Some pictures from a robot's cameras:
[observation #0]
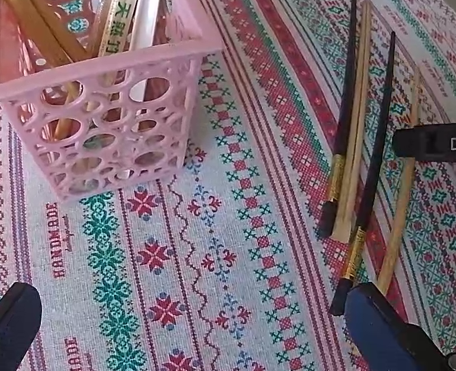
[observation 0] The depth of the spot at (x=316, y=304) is 18.2 centimeters.
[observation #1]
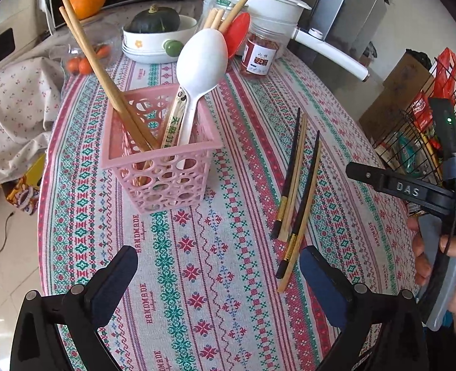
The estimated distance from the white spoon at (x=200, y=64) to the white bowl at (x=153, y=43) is 24.7 centimeters.
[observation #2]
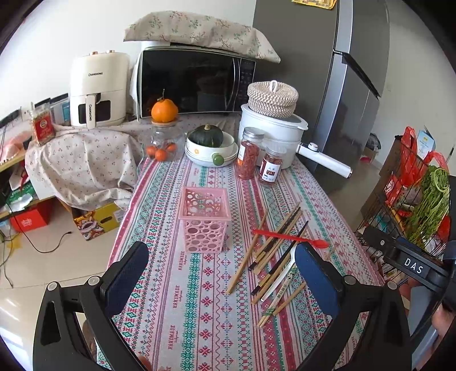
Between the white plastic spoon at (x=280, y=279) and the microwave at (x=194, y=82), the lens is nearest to the white plastic spoon.
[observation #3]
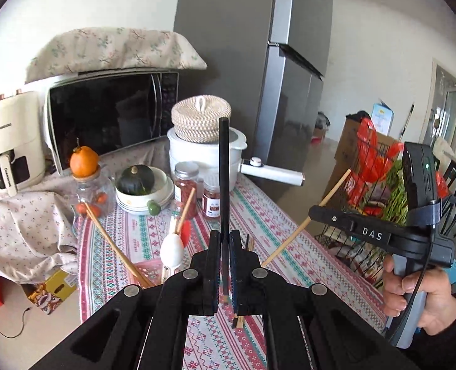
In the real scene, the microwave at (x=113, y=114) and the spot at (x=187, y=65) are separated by 29.7 centimeters, point to point.
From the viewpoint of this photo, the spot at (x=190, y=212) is 49.1 centimeters away.
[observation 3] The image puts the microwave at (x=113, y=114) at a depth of 47.3 centimeters.
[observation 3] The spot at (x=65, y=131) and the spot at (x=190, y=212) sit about 42.4 centimeters from each other.
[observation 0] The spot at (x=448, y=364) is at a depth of 6.6 centimeters.
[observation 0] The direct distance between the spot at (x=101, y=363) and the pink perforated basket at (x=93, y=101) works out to 11.9 centimeters.
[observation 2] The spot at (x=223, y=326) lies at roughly 20.8 centimeters from the camera.
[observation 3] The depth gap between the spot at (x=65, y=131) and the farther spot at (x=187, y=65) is 19.5 centimeters.
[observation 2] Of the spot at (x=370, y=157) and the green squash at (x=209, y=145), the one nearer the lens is the green squash at (x=209, y=145).
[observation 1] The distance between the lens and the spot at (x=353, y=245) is 21.5 centimeters.
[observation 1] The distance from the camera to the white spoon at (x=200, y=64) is 10.9 centimeters.
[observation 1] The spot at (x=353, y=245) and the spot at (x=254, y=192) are 15.9 centimeters apart.
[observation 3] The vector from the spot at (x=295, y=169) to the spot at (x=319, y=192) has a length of 30.2 centimeters.
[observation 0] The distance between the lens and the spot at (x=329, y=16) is 28.1 centimeters.
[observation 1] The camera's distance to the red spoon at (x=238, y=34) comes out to 10.8 centimeters.
